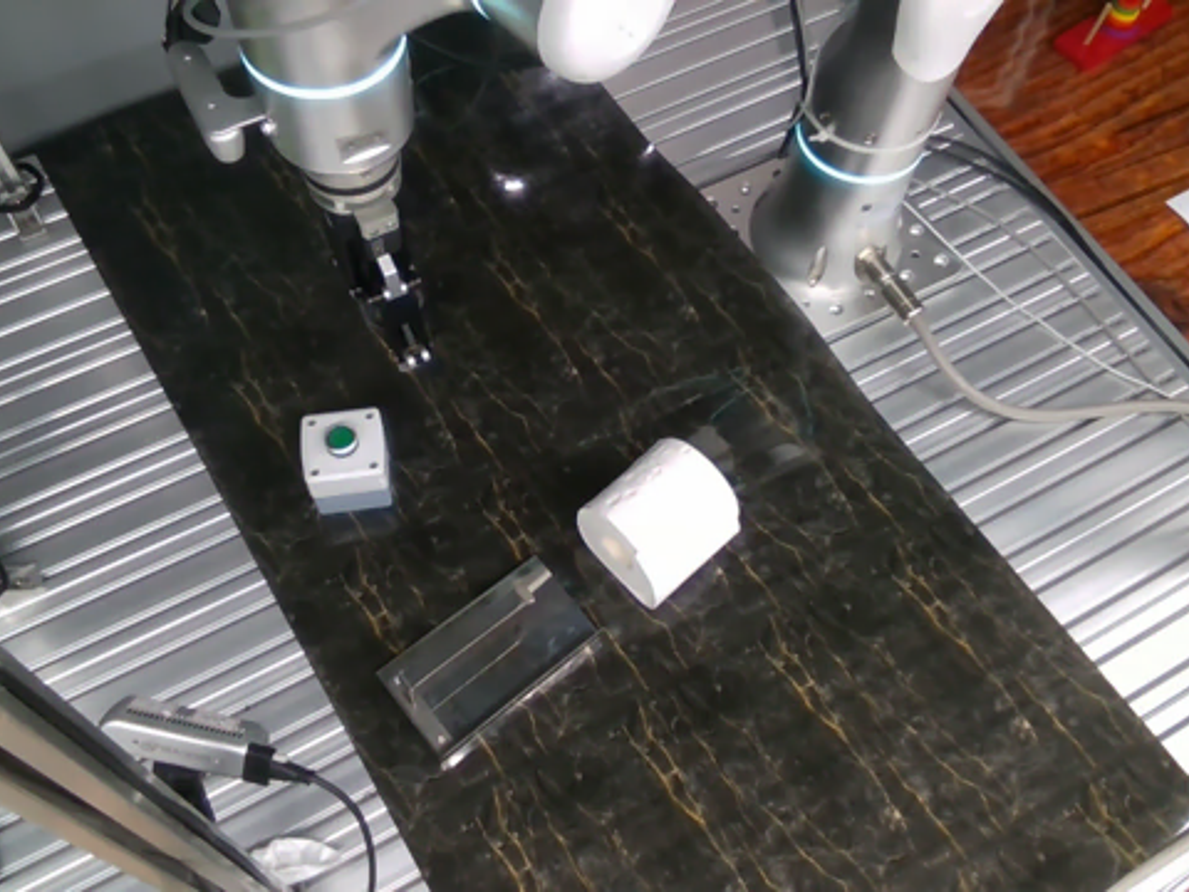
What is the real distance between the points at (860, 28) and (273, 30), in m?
0.53
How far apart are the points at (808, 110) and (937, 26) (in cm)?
17.9
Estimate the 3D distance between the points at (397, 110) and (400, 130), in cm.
1.8
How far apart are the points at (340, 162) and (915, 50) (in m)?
0.49
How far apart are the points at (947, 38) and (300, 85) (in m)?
0.54
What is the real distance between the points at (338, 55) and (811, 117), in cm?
55.0
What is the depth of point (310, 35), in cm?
63.9
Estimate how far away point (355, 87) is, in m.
0.69
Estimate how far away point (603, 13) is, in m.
0.61
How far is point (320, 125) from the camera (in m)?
0.70
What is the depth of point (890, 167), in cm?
106.6
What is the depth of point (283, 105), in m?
0.70
